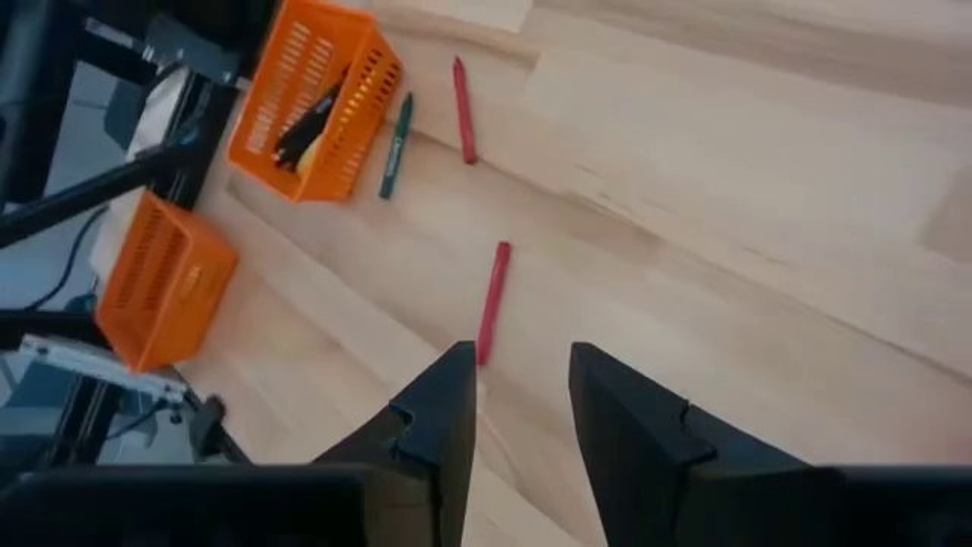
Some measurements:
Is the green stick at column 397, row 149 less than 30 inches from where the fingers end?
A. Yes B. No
A.
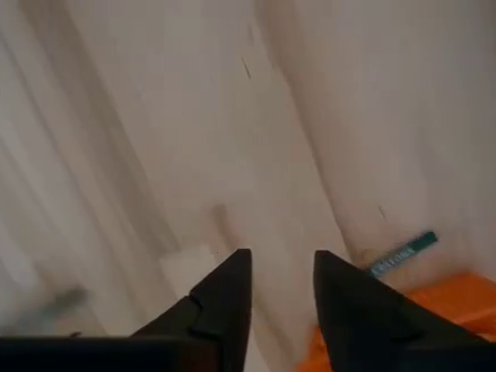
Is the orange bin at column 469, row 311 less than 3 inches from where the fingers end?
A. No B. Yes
A.
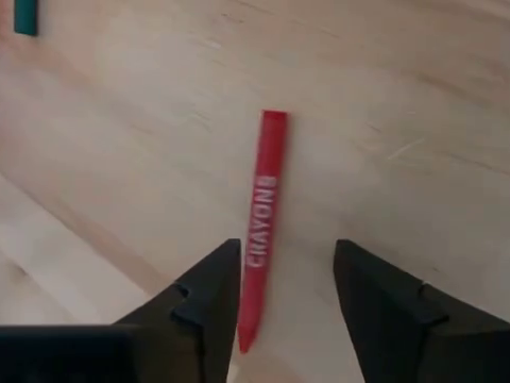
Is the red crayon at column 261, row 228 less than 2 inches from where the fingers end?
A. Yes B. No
A.
